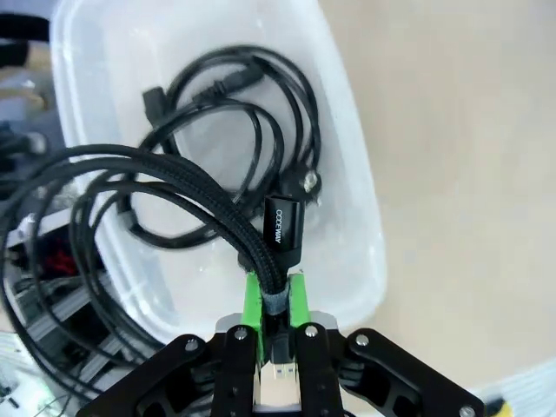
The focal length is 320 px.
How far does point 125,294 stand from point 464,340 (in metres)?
0.38

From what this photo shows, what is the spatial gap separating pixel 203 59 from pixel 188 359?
0.25 metres

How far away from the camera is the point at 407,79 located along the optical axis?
0.872 feet

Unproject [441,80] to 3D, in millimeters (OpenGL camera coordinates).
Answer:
(160, 130, -259)

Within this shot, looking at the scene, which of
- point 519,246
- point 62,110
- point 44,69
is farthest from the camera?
point 44,69

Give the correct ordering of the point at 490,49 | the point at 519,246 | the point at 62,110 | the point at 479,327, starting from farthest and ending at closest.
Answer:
the point at 479,327 → the point at 519,246 → the point at 490,49 → the point at 62,110

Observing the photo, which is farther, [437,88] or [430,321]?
[430,321]

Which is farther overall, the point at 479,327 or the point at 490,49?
the point at 479,327

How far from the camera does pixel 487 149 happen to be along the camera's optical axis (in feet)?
0.87

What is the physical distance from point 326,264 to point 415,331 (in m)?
0.14

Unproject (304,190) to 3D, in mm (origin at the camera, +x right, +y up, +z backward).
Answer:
(22, 19, -256)

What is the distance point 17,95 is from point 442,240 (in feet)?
6.79

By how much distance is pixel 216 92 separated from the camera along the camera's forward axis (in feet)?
0.82

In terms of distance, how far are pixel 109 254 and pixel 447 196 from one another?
317mm

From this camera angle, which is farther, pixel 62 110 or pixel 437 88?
pixel 437 88

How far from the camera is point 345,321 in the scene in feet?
0.70

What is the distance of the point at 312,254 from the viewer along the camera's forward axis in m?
0.33

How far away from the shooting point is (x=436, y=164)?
28.1cm

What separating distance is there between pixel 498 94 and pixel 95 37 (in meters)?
0.40

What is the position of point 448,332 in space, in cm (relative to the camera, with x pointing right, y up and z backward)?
(20.5, -14.2, -32.2)

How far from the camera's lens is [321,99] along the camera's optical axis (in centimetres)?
28.3

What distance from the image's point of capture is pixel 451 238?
29.6cm

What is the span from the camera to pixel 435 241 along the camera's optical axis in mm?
299
